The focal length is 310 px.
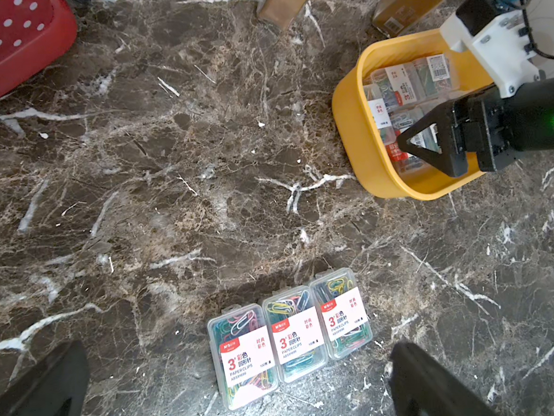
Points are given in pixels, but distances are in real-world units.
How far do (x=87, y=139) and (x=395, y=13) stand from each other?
0.390 metres

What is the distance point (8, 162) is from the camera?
230 mm

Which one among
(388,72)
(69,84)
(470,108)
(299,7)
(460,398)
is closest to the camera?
(460,398)

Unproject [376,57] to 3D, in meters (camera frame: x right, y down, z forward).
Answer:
(0.109, -0.158, 0.357)

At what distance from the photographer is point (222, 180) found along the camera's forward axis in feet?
1.026

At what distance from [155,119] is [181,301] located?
16.2cm

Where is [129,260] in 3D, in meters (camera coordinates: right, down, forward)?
(-0.130, 0.043, 0.267)

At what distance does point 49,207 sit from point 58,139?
2.20 inches

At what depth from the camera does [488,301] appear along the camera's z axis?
0.459m

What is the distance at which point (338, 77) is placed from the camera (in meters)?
0.394

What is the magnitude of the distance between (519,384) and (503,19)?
1.361ft

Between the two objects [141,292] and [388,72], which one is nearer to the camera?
[141,292]

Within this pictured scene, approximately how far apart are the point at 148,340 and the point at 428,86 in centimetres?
42.2

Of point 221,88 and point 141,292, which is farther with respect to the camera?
point 221,88

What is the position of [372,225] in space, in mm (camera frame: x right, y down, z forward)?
(108, 17, 390)

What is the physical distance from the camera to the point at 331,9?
1.323 feet

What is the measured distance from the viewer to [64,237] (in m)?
0.245

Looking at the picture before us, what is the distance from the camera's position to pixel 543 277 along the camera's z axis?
51.5cm

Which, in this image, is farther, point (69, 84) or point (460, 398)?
point (69, 84)

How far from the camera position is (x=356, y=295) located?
339 millimetres

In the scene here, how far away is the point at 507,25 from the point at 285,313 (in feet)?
1.018

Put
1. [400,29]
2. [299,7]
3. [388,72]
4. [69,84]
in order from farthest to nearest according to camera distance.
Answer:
[400,29] > [388,72] > [299,7] > [69,84]

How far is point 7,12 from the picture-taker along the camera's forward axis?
0.580 feet
